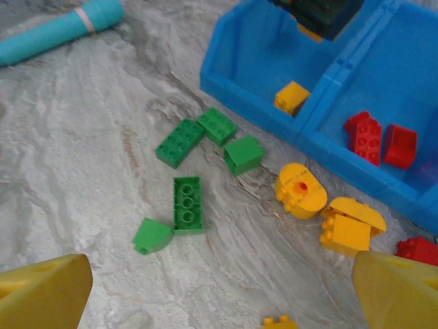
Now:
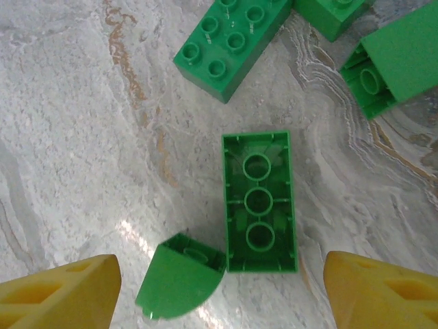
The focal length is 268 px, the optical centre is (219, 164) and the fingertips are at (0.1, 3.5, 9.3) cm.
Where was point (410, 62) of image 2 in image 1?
[241, 153]
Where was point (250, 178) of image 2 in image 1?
[184, 194]
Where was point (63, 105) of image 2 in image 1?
[95, 168]
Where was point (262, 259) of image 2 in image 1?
[188, 225]
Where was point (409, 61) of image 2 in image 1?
[240, 152]
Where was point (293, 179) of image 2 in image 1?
[203, 197]
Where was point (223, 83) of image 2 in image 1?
[175, 159]
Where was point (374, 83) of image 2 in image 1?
[231, 161]
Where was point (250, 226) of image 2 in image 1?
[183, 212]
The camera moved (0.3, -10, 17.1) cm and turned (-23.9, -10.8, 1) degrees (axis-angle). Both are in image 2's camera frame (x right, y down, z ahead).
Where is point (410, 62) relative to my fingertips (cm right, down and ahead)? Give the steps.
Same point in image 1: (241, 153)
Lens distortion: small
With the camera's turn undone = (241, 153) rotated by (23.9, 10.8, -1) degrees = (299, 28)
Parallax in x = 299 − 410 = -111 px
Pixels from centre = 299 − 219 = 80 px
Depth = (focal length × move right − pixels from centre × move ahead) / parallax = (268 × 0.3 − 80 × 17.1) / (-111) = (80.4 − 1368) / (-111) = -1287.6 / (-111) = 11.6 cm
Right of the camera ≈ 8.4 cm
Down from the camera ≈ -4.5 cm
From the fingertips = (right, down, depth) − fingertips = (8.4, -4.5, 11.6) − (0.1, 3.5, 9.3) = (8.3, -8.0, 2.3) cm
Between the fingers? no
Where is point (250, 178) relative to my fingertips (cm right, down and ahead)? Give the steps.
Same point in image 1: (184, 194)
Lens distortion: small
With the camera's turn undone = (184, 194) rotated by (23.9, 10.8, -1) degrees = (235, 79)
Parallax in y = 79 − 178 = -99 px
Pixels from centre = 79 − 164 = -85 px
Depth = (focal length × move down − pixels from centre × move ahead) / parallax = (268 × (-10) − (-85) × 17.1) / (-99) = (-2680 − (-1453.5)) / (-99) = -1226.5 / (-99) = 12.4 cm
Right of the camera = (x − centre x) × depth / focal length = (250 − 219) × 12.4 / 268 = 1.4 cm
Down from the camera = (y − centre y) × depth / focal length = (178 − 164) × 12.4 / 268 = 0.6 cm
From the fingertips = (right, down, depth) − fingertips = (1.4, 0.6, 12.4) − (0.1, 3.5, 9.3) = (1.3, -2.9, 3.1) cm
Between the fingers? no
